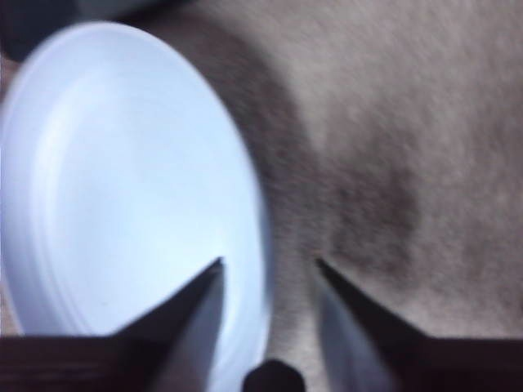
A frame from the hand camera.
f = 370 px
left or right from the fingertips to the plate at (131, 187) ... left
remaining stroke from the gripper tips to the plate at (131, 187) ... 0.067 metres
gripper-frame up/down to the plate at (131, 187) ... up 0.010 metres
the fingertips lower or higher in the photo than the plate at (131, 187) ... lower
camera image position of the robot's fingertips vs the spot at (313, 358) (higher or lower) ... higher
